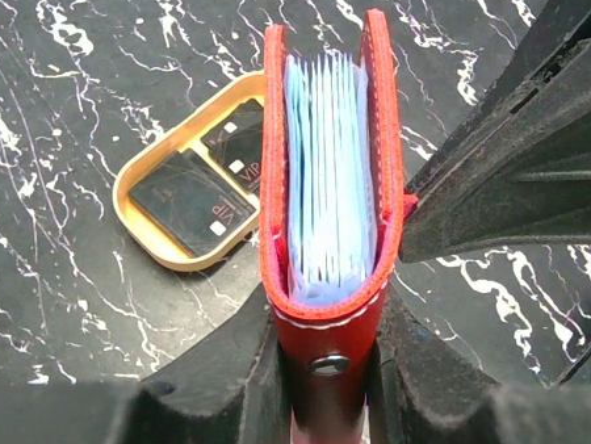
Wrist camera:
Would moving the dark card at (185,197) a bit to the right, as the camera sees it, bring it sideways closer to the wallet?
A: no B: yes
Answer:
B: yes
A gripper starting at the camera moves straight at a fixed speed. Which of the wallet or the dark card at (185,197) takes less time to reach?
A: the dark card B: the wallet
Answer:
B: the wallet
If this photo were mirrored left-to-right, would the wallet appear on the right or left of the dark card at (185,197)?
A: left B: right
Answer:
A: left
If the screen darkens row by row starting at the top, which of the dark card at (185,197) or the wallet goes dark first?
A: the dark card B: the wallet
Answer:
A: the dark card
Which of the wallet or the dark card at (185,197) has the larger y coordinate if y increases downward in the image?
A: the wallet B: the dark card
Answer:
A: the wallet
